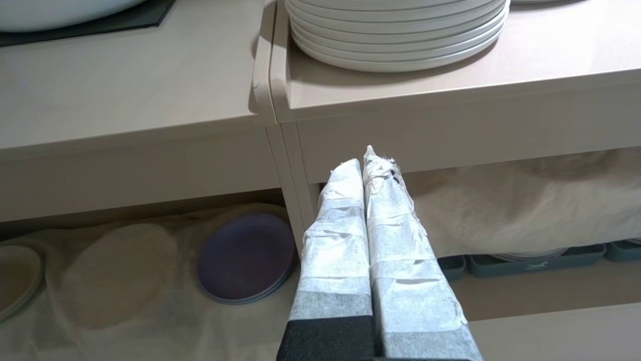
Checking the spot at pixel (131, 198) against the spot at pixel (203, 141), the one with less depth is the spot at pixel (203, 141).
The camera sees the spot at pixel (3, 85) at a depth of 18.0 inches.
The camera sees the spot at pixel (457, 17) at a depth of 13.0 inches.
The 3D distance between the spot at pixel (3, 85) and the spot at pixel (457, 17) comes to 20.1 inches.
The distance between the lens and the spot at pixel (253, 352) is 27.0 inches.
